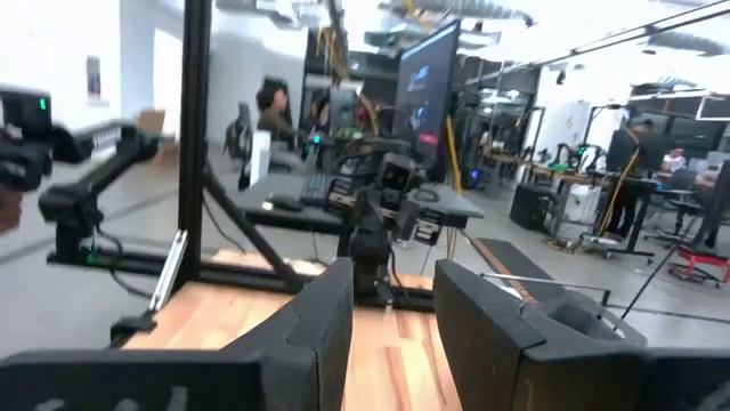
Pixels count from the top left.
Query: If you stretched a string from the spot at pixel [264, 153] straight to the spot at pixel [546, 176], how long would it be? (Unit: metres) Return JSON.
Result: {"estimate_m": 3.32}
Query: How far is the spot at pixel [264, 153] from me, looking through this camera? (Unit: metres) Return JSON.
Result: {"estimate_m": 3.32}
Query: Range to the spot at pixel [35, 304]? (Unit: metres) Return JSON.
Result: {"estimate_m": 1.94}
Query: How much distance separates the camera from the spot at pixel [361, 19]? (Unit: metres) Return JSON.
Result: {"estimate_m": 4.44}
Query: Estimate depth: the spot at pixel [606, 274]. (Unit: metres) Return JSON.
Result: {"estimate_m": 3.33}
